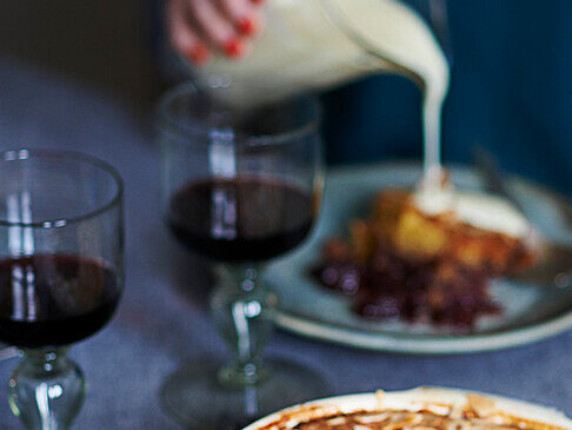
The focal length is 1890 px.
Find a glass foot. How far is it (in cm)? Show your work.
Location: (235, 401)
Opposite edges: (160, 402), (326, 383)
Apparent span = sqrt((326 - 160)**2 + (402 - 383)**2) = 167 px
Physical span ~ 8.4 cm
Depth = focal length * physical span / apparent span = 1890 * 8.4 / 167 = 95.1 cm
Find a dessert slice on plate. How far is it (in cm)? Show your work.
Location: (429, 257)
Opposite edges: (318, 275), (530, 236)
Apparent span = sqrt((530 - 318)**2 + (275 - 236)**2) = 216 px
Physical span ~ 12.1 cm
Depth = focal length * physical span / apparent span = 1890 * 12.1 / 216 = 105.9 cm
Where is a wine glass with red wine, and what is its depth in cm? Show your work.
Location: (238, 237)
Opposite edges: (235, 429), (238, 112)
Apparent span = sqrt((238 - 235)**2 + (429 - 112)**2) = 317 px
Physical span ~ 15.7 cm
Depth = focal length * physical span / apparent span = 1890 * 15.7 / 317 = 93.6 cm
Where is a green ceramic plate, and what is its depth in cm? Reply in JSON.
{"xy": [512, 296], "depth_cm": 103.9}
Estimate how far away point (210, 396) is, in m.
0.95
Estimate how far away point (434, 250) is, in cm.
105.7
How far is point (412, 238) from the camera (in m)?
1.06
